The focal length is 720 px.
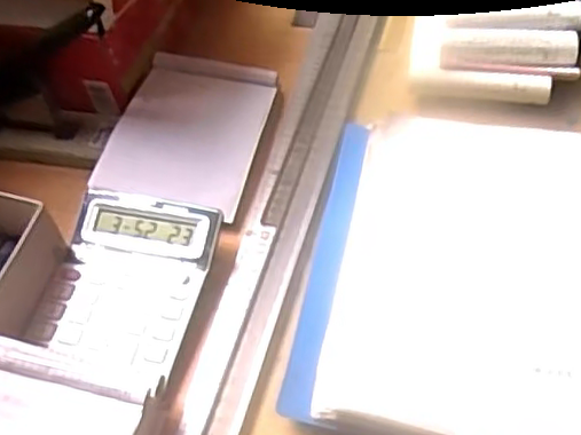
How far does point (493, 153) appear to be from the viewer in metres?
0.683

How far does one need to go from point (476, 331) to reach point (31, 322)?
1.208ft

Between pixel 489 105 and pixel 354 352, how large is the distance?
13.35 inches

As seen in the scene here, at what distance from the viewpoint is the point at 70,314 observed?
609 millimetres

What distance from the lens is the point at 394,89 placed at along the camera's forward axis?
79.5cm

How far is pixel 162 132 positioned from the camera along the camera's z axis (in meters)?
0.738

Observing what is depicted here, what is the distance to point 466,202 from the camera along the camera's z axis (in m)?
0.653

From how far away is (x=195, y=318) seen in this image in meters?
0.607

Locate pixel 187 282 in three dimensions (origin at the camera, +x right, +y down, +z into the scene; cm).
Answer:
(-8.9, 5.6, 61.8)

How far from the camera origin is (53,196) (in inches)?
30.32

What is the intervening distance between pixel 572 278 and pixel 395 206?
161 mm

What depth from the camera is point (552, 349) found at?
0.547 meters

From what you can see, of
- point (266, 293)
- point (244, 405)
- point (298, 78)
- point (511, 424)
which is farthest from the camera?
point (298, 78)

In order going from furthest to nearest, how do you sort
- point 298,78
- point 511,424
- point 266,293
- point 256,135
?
point 298,78, point 256,135, point 266,293, point 511,424

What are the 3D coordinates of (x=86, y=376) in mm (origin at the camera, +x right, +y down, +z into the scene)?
(-149, 116, 523)

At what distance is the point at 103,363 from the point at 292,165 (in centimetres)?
28.4

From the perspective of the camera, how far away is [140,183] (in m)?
0.683

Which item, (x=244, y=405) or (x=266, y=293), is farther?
(x=266, y=293)

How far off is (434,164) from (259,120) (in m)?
0.192

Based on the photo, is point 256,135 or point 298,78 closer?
point 256,135

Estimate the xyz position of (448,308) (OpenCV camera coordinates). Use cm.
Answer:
(12.8, 7.4, 58.0)

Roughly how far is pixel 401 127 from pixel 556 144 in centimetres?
14.6

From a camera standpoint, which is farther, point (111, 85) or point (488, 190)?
point (111, 85)
